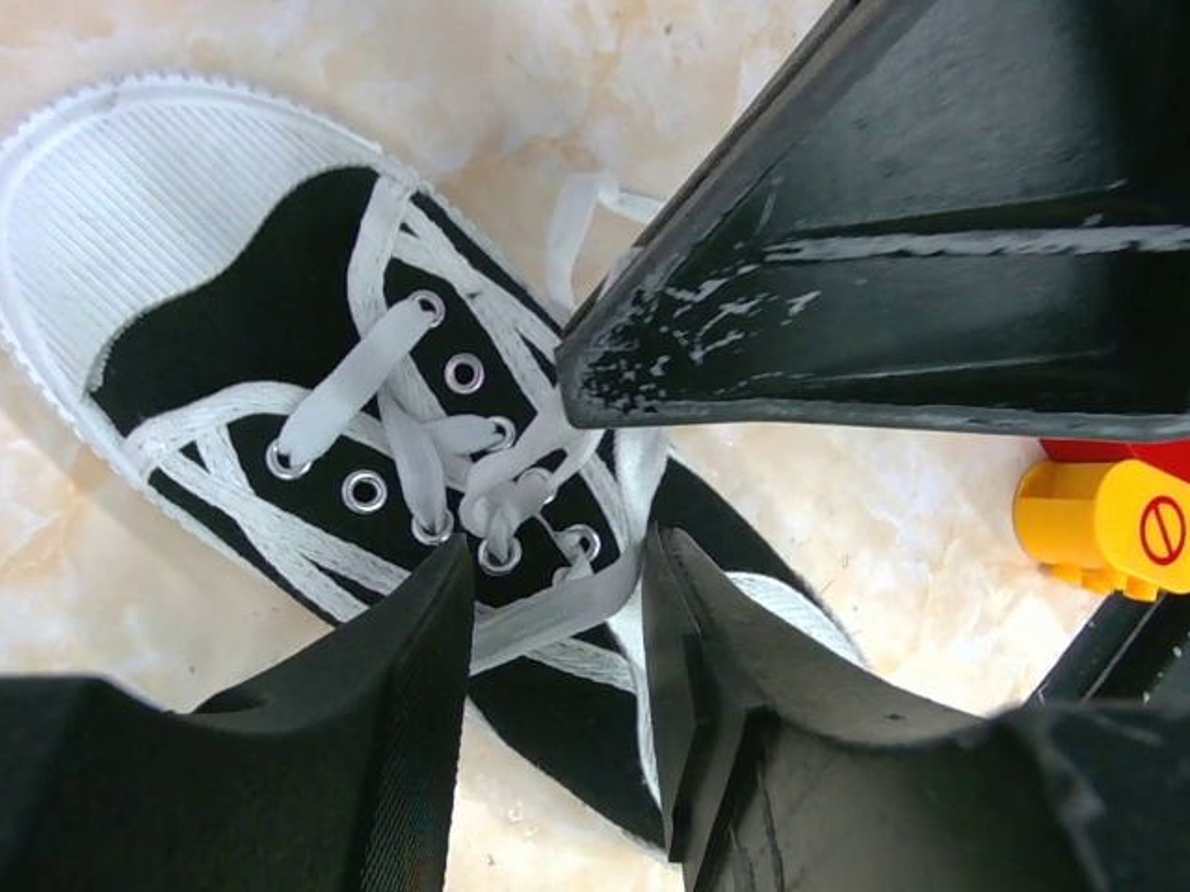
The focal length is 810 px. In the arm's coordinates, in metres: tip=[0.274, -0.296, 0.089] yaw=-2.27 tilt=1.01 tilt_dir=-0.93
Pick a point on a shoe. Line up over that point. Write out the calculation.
Shoe: at (272, 326)
Spot straight below the gripper: (549, 549)
Error right in the picture ≈ -0.054 m
Error up in the picture ≈ 0.044 m
Picture right, in the arm's axes = (cos(yaw), sin(yaw)) = (cos(-2.27), sin(-2.27)) = (-0.644, -0.765)
Picture up, in the arm's axes = (-sin(yaw), cos(yaw)) = (0.765, -0.644)
Move = error right · picture right + error up · picture up = -0.054 · (-0.644, -0.765) + 0.044 · (0.765, -0.644) = (0.068, 0.013) m
New position = tip + move = (0.274, -0.296) + (0.068, 0.013) = (0.342, -0.283) m
Length of the move = √(0.068² + 0.013²) = 0.069 m
Lined up before the move (within 0.02 m)? 0.069 ≥ 0.02, so no
